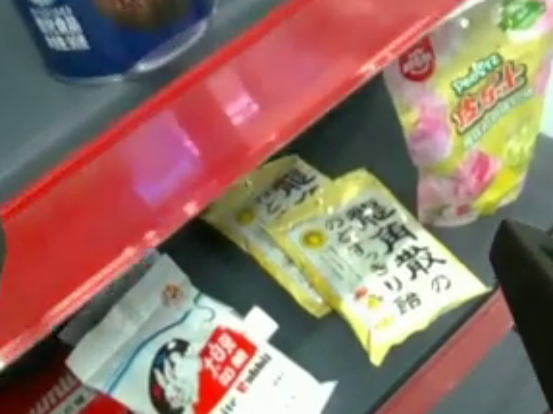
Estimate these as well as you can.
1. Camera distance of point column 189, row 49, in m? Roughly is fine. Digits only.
0.22
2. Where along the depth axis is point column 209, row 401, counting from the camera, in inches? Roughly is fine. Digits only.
21
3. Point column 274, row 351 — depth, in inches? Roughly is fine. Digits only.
23
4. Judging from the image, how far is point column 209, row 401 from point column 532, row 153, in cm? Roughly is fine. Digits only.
44
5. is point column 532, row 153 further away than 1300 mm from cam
Nope
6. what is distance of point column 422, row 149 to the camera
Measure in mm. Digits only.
604
